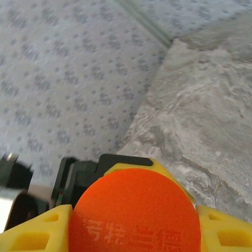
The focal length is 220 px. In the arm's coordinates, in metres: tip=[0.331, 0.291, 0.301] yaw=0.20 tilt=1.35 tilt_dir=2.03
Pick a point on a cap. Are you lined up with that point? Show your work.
Cap: at (132, 223)
Going straight down, the gripper lands at: (133, 219)
Gap right in the picture ≈ 0.014 m
Gap up in the picture ≈ -0.009 m
Picture right, in the arm's axes = (cos(yaw), sin(yaw)) = (cos(0.20), sin(0.20)) = (0.980, 0.199)
Picture up, in the arm's axes = (-sin(yaw), cos(yaw)) = (-0.199, 0.980)
Move = gap right · picture right + gap up · picture up = 0.014 · (0.980, 0.199) + (-0.009) · (-0.199, 0.980) = (0.016, -0.006) m
Goal = tip + move = (0.331, 0.291) + (0.016, -0.006) = (0.347, 0.285) m
Distance to move = √(0.016² + (-0.006)²) = 0.017 m
Lined up (within 0.02 m)? 0.017 < 0.02, so yes
